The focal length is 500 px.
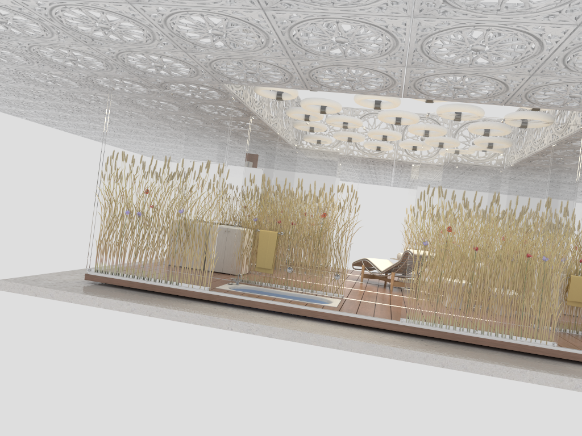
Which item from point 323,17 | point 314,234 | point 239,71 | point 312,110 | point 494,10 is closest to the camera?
point 494,10

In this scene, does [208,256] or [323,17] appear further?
[208,256]

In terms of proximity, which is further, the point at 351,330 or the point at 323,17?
the point at 351,330

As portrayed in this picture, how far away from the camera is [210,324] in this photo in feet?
19.5

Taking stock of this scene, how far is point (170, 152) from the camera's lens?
681 centimetres

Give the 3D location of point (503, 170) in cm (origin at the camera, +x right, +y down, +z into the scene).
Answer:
(254, -57, 601)

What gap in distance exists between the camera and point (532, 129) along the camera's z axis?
19.6ft

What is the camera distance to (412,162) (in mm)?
12379

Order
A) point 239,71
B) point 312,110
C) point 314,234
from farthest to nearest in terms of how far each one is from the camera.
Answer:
point 312,110 → point 314,234 → point 239,71

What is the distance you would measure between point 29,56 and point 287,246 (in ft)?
14.5

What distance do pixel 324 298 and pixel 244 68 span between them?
3.41 m

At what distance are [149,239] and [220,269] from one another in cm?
205

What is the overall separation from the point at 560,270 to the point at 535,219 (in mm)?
656

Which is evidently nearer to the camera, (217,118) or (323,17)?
(323,17)

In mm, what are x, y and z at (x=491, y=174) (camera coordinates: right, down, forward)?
(2405, -520, 6033)

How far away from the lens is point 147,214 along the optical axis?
685cm

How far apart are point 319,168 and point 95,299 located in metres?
3.65

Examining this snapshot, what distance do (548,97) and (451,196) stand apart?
1.51 meters

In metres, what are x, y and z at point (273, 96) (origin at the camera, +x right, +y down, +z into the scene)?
(-0.28, -1.98, 8.20)

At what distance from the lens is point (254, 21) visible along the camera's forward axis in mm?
4476

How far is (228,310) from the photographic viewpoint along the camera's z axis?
6.41 metres

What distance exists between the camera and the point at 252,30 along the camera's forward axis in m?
4.70

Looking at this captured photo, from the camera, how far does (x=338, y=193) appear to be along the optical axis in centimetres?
762
